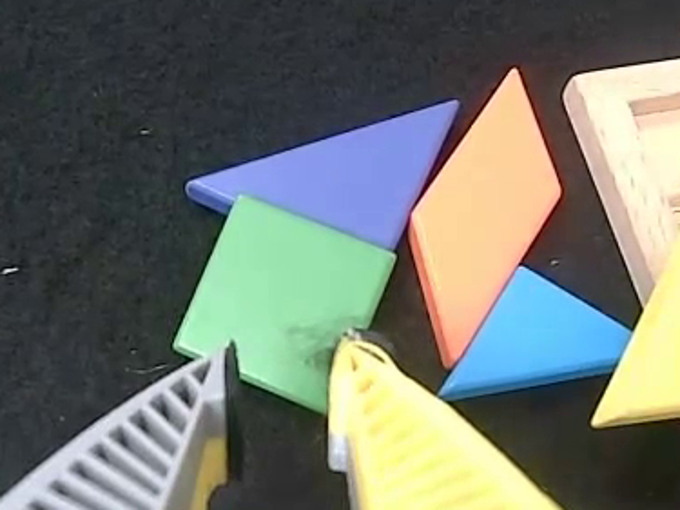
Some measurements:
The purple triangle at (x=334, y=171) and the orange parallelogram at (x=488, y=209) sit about 3.4cm from each other.
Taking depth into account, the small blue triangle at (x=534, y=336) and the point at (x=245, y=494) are 6.4cm apart.
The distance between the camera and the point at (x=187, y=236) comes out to 17.7cm.
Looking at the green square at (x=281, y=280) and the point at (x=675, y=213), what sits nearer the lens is the green square at (x=281, y=280).
